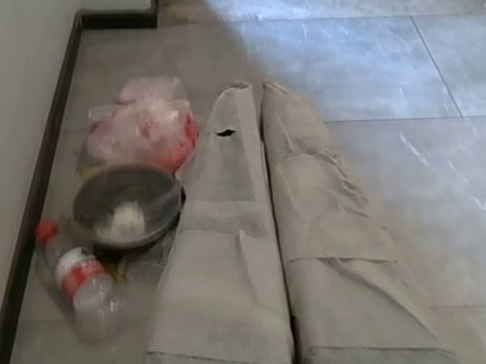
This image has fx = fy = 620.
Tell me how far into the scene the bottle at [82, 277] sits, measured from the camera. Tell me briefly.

The distance between the lens and the bottle at [82, 277] is 85.0 centimetres.

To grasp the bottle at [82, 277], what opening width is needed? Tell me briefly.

The breadth of the bottle at [82, 277] is about 6.4 centimetres.

